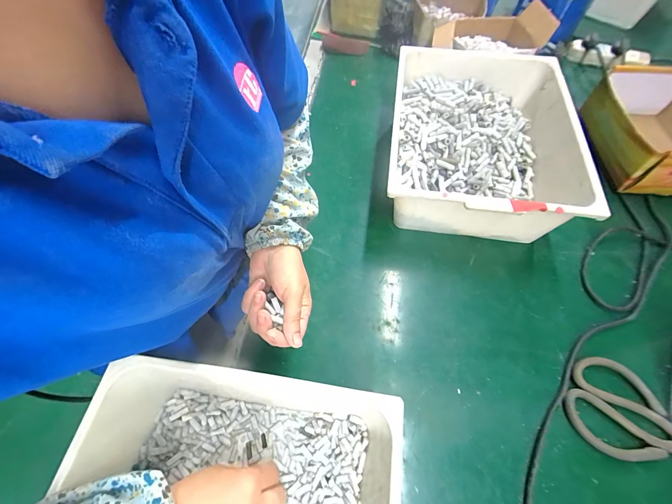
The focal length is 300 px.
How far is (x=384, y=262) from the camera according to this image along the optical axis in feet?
1.566

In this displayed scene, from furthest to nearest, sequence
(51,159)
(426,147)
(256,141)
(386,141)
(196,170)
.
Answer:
(386,141) > (426,147) > (256,141) > (196,170) > (51,159)

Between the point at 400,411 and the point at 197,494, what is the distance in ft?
0.625

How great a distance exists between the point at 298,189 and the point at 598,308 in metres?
0.455

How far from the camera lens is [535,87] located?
1.888ft

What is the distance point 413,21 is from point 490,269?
0.619 m

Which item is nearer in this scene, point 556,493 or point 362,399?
point 362,399

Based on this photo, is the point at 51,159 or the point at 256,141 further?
the point at 256,141

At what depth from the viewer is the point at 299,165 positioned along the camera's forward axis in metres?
0.344

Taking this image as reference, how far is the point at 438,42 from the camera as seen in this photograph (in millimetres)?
613

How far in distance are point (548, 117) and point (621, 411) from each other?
45.2 cm

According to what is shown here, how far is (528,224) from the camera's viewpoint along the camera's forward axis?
0.426 m

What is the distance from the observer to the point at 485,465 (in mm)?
348

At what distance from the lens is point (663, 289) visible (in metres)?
0.462

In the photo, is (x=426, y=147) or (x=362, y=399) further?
(x=426, y=147)

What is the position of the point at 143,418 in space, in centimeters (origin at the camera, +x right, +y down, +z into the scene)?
(-20.9, 18.0, 32.4)

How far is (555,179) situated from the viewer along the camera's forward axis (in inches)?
19.58

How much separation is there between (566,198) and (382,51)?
58.6cm

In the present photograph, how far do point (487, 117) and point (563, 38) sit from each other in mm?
496

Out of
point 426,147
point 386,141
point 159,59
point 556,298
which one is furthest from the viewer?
point 386,141

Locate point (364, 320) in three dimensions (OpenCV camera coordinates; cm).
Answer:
(4.2, 9.9, 43.7)

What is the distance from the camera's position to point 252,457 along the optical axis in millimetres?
347

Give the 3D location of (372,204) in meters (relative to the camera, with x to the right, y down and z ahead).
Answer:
(0.065, -0.085, 0.539)
